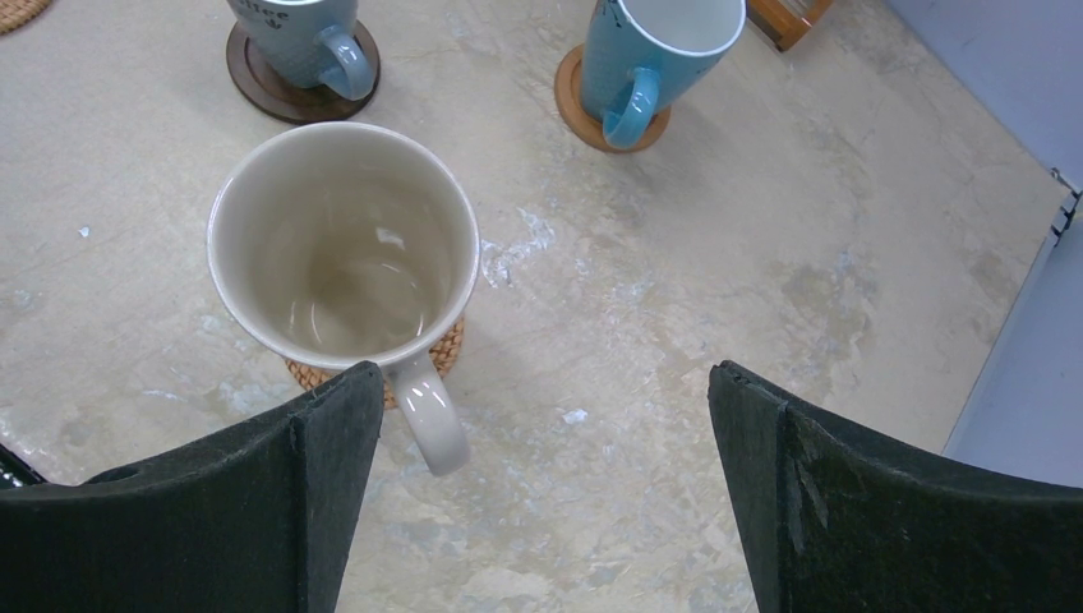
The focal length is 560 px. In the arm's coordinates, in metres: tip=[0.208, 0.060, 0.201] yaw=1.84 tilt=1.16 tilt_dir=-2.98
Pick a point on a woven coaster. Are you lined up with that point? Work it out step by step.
Woven coaster: pixel (448, 356)
Where the gripper would land, going straight down: (472, 419)
Offset right in the image ≈ -0.016 m
Offset up in the image ≈ 0.037 m
Image right, in the arm's axes = (cos(yaw), sin(yaw)) = (cos(1.84), sin(1.84)) = (-0.266, 0.964)
Image up, in the arm's axes = (-sin(yaw), cos(yaw)) = (-0.964, -0.266)
Move = offset right × image right + offset up × image up = -0.016 × (-0.266, 0.964) + 0.037 × (-0.964, -0.266) = (-0.031, -0.025) m
Goal = tip + move = (0.208, 0.060) + (-0.031, -0.025) = (0.177, 0.035) m
Distance to move = √((-0.031)² + (-0.025)²) = 0.040 m
Lined up (within 0.02 m)? 0.040 ≥ 0.02, so no
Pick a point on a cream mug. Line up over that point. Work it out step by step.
Cream mug: pixel (344, 242)
Where the gripper would land, going straight down: (472, 419)
Offset right in the image ≈ -0.074 m
Offset up in the image ≈ 0.083 m
Image right, in the arm's axes = (cos(yaw), sin(yaw)) = (cos(1.84), sin(1.84)) = (-0.266, 0.964)
Image up, in the arm's axes = (-sin(yaw), cos(yaw)) = (-0.964, -0.266)
Move = offset right × image right + offset up × image up = -0.074 × (-0.266, 0.964) + 0.083 × (-0.964, -0.266) = (-0.060, -0.093) m
Goal = tip + move = (0.208, 0.060) + (-0.060, -0.093) = (0.148, -0.033) m
Distance to move = √((-0.060)² + (-0.093)²) = 0.111 m
Already lined up (within 0.02 m)? 0.111 ≥ 0.02, so no
